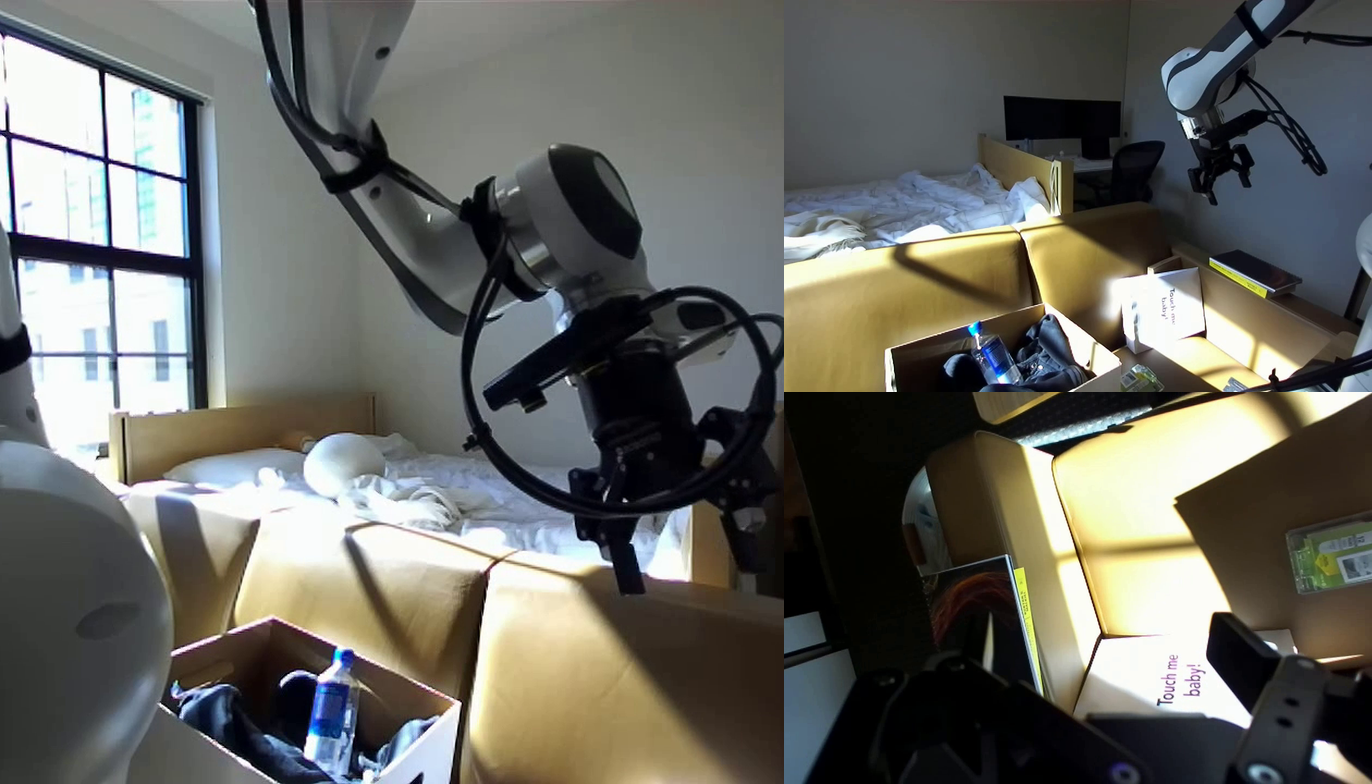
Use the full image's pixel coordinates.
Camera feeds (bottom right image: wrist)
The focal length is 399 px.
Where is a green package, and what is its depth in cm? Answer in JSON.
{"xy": [1336, 552], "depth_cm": 55.3}
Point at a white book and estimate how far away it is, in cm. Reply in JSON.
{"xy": [1140, 670], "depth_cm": 64.3}
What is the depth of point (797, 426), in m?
1.783
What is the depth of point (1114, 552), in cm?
71.2
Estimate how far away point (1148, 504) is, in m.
0.663
